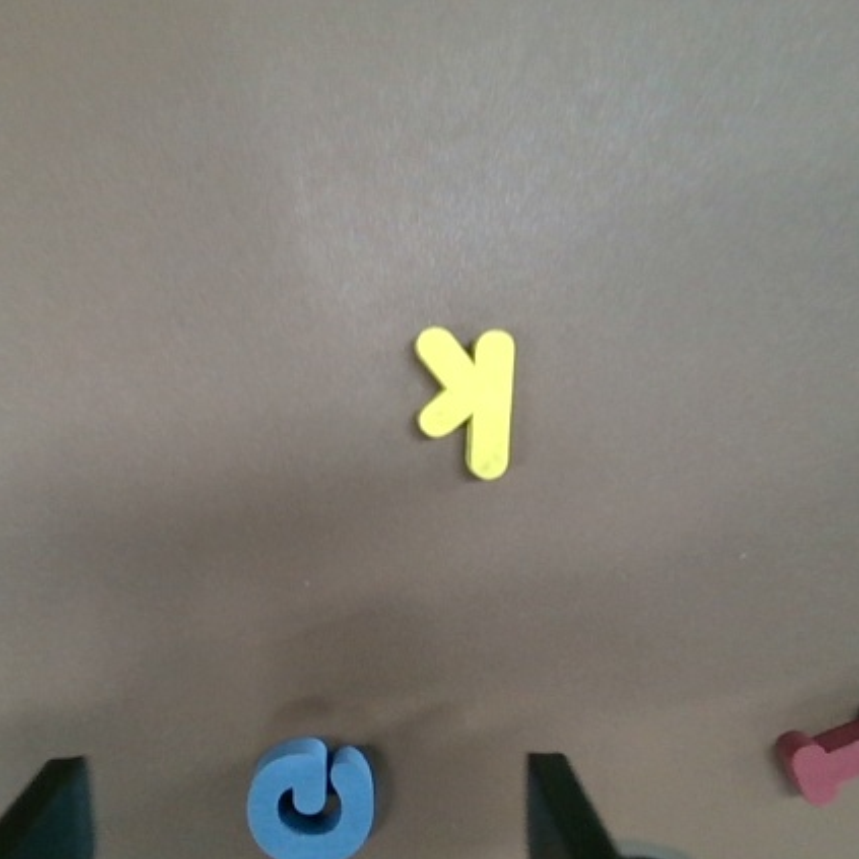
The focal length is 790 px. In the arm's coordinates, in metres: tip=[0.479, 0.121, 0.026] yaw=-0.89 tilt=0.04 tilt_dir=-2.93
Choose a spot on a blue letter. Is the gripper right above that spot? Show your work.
Blue letter: at (309, 813)
Going straight down, the gripper lands at: (317, 707)
Error right in the picture ≈ -0.003 m
Error up in the picture ≈ -0.029 m
Picture right, in the arm's axes = (cos(yaw), sin(yaw)) = (cos(-0.89), sin(-0.89)) = (0.629, -0.777)
Picture up, in the arm's axes = (-sin(yaw), cos(yaw)) = (0.777, 0.629)
Move = error right × picture right + error up × picture up = -0.003 × (0.629, -0.777) + (-0.029) × (0.777, 0.629) = (-0.024, -0.016) m
Target = tip + move = (0.479, 0.121) + (-0.024, -0.016) = (0.455, 0.105) m
Length of the move = √((-0.024)² + (-0.016)²) = 0.029 m
Lined up (within 0.02 m)? 0.029 ≥ 0.02, so no
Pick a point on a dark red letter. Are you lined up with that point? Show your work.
Dark red letter: at (853, 748)
Going straight down, the gripper lands at: (317, 707)
Error right in the picture ≈ 0.133 m
Error up in the picture ≈ -0.012 m
Picture right, in the arm's axes = (cos(yaw), sin(yaw)) = (cos(-0.89), sin(-0.89)) = (0.629, -0.777)
Picture up, in the arm's axes = (-sin(yaw), cos(yaw)) = (0.777, 0.629)
Move = error right × picture right + error up × picture up = 0.133 × (0.629, -0.777) + (-0.012) × (0.777, 0.629) = (0.074, -0.111) m
Target = tip + move = (0.479, 0.121) + (0.074, -0.111) = (0.553, 0.010) m
Length of the move = √(0.074² + (-0.111)²) = 0.133 m
Lined up (within 0.02 m)? 0.133 ≥ 0.02, so no
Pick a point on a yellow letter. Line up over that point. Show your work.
Yellow letter: at (472, 397)
Going straight down, the gripper lands at: (317, 707)
Error right in the picture ≈ 0.037 m
Error up in the picture ≈ 0.077 m
Picture right, in the arm's axes = (cos(yaw), sin(yaw)) = (cos(-0.89), sin(-0.89)) = (0.629, -0.777)
Picture up, in the arm's axes = (-sin(yaw), cos(yaw)) = (0.777, 0.629)
Move = error right × picture right + error up × picture up = 0.037 × (0.629, -0.777) + 0.077 × (0.777, 0.629) = (0.083, 0.020) m
Target = tip + move = (0.479, 0.121) + (0.083, 0.020) = (0.562, 0.141) m
Length of the move = √(0.083² + 0.020²) = 0.085 m
Already lined up (within 0.02 m)? 0.085 ≥ 0.02, so no
